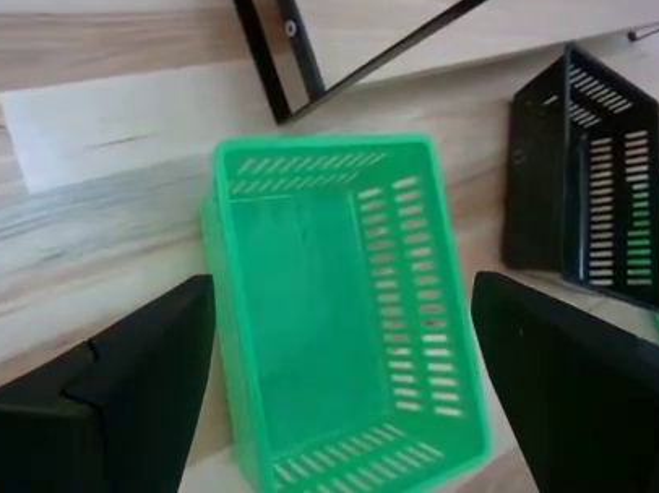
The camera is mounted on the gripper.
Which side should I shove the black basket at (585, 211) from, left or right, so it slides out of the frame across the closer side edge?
left

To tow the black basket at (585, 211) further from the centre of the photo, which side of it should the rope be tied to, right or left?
right

